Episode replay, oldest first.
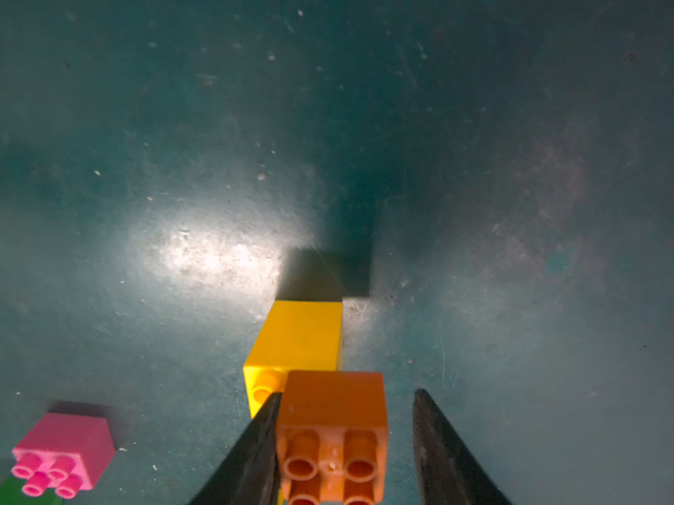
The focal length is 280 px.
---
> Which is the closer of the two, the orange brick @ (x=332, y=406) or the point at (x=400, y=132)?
The orange brick @ (x=332, y=406).
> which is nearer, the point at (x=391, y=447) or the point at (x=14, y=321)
The point at (x=14, y=321).
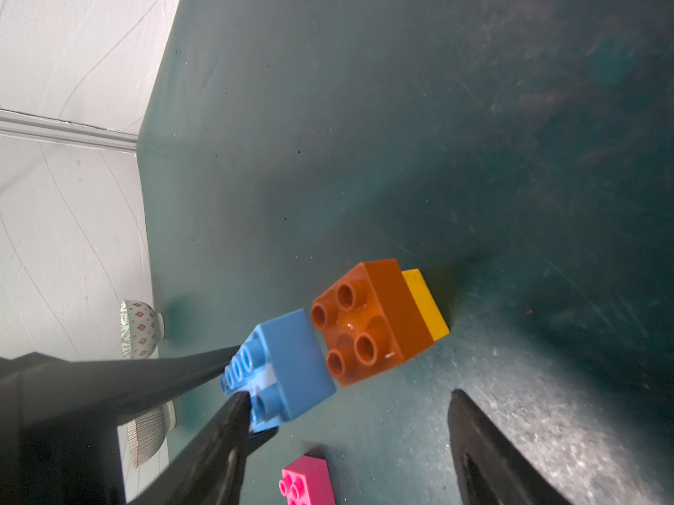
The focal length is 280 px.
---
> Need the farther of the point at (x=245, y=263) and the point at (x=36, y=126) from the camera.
The point at (x=36, y=126).
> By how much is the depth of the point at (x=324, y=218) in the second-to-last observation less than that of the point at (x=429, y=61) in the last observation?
2.0 cm.
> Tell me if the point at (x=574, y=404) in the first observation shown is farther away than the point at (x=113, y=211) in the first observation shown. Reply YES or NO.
YES.
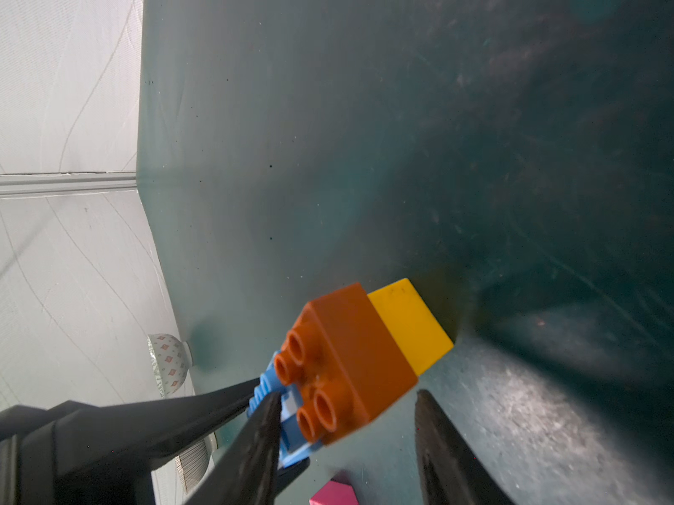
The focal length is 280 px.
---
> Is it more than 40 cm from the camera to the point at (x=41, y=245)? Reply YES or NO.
YES.
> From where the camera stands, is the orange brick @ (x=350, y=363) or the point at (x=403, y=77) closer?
The orange brick @ (x=350, y=363).
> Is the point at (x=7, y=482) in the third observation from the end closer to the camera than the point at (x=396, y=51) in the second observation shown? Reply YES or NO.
NO.
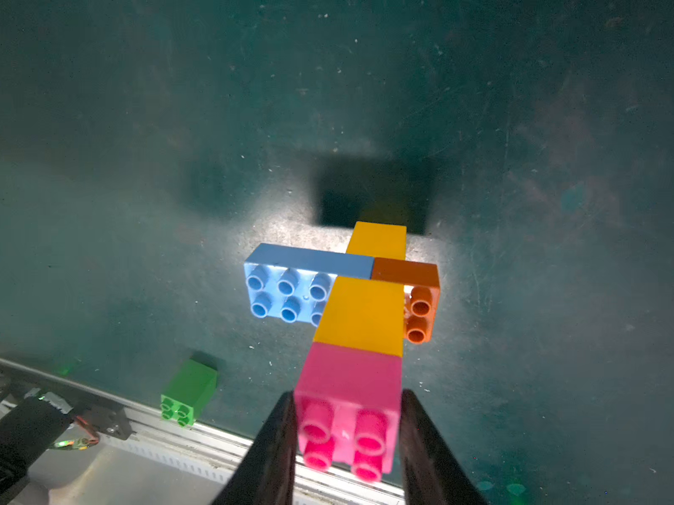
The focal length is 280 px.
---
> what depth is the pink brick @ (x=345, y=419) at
8.8 cm.
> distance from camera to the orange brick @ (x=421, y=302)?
13.3 cm.
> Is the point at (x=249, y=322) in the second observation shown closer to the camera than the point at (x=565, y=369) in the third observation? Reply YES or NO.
NO.
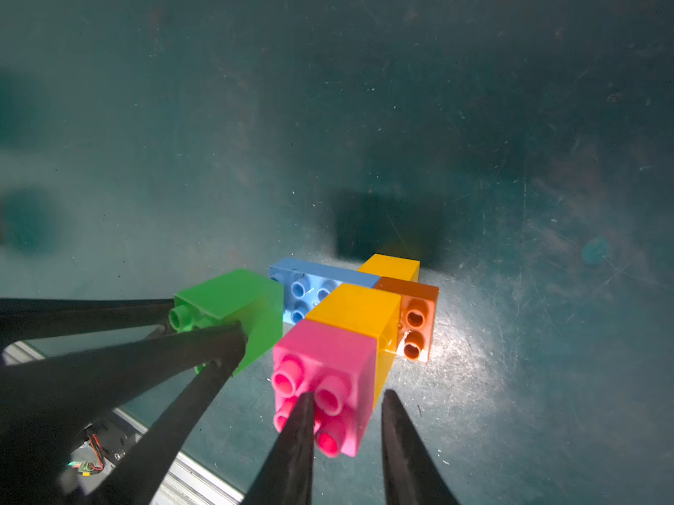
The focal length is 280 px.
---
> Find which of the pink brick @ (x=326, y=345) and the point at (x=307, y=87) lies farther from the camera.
The point at (x=307, y=87).
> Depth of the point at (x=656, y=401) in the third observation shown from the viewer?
7.0 cm.
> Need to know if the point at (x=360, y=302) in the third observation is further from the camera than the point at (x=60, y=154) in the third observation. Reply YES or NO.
NO.
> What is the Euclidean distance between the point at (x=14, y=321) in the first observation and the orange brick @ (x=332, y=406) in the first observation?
16.7 cm.
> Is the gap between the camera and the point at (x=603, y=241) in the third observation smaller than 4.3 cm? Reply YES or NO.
NO.
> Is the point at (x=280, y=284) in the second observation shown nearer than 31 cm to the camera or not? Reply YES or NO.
YES.
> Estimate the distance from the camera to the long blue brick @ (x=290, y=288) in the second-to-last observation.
14.3 cm.
